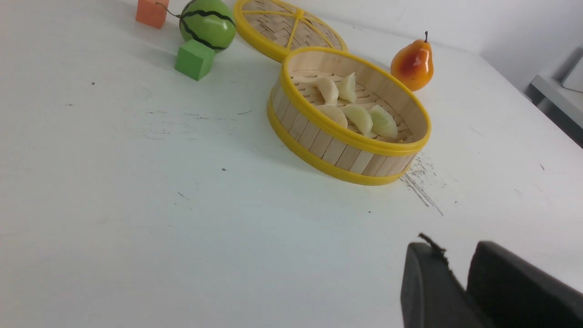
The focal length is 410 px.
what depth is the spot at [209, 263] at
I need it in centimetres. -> 35.6
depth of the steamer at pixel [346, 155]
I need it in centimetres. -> 49.1
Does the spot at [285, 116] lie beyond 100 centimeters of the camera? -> No
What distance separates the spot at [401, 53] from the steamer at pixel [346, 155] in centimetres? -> 37.2
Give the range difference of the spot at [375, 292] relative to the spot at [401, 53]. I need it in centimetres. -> -37.2
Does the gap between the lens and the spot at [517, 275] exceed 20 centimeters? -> No
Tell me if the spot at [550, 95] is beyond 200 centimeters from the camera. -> No
